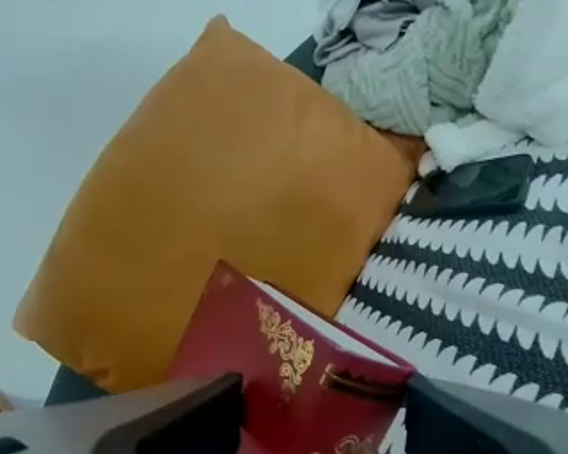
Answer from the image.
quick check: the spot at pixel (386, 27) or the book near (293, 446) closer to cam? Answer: book near (293, 446)
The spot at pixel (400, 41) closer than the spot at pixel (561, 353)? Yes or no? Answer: No.
